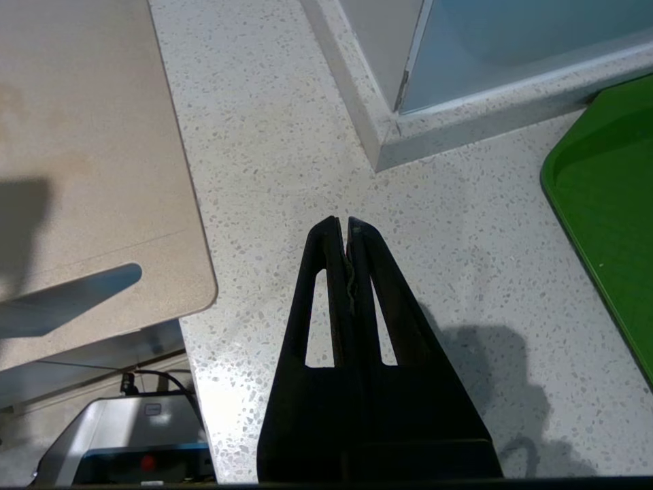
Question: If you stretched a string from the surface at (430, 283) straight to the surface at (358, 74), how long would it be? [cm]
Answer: approx. 17.0 cm

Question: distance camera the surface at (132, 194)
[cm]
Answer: approx. 33.8 cm

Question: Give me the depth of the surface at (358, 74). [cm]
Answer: approx. 34.4 cm

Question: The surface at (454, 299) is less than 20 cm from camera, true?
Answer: no

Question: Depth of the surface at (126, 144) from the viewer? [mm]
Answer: approx. 355 mm

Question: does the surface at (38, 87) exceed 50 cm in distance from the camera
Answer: no

